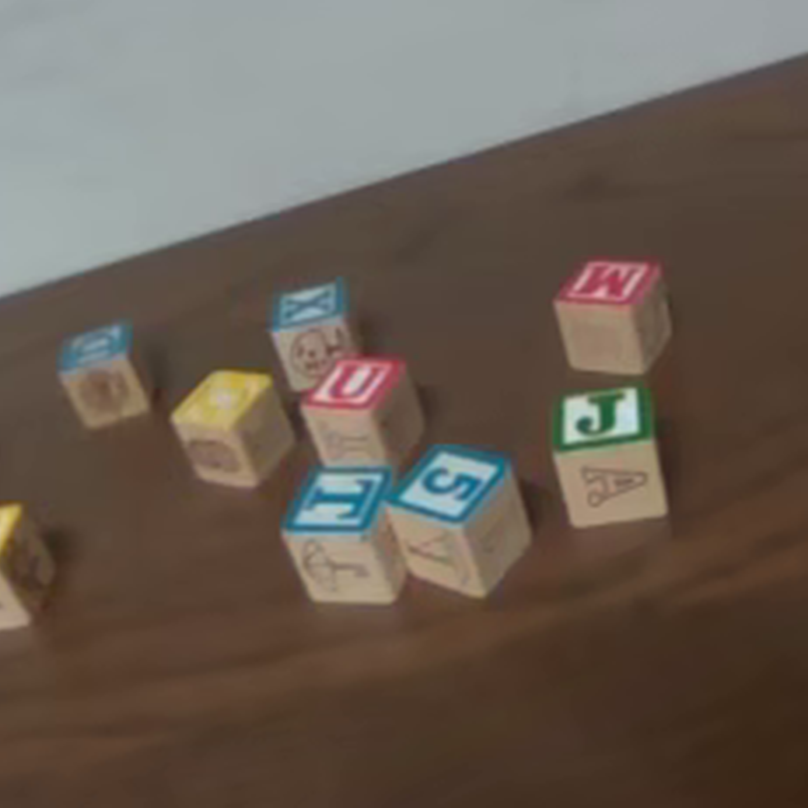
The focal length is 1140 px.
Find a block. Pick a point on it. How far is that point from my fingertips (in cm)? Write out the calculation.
Where the fingertips would meet: at (377, 757), depth ≈ 9.5 cm
Block: at (613, 309), depth ≈ 39.8 cm
Forward = object depth − fingertip depth = 39.8 − 9.5 = 30.3 cm
Right of the fingertips ≈ 8.2 cm
Down from the fingertips ≈ -4.6 cm
Distance = √(forward² + right² + down²) = √(30.3² + 8.2² + (-4.6)²) = 31.7 cm
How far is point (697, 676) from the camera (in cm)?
29.5
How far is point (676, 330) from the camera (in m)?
0.426
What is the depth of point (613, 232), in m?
0.502
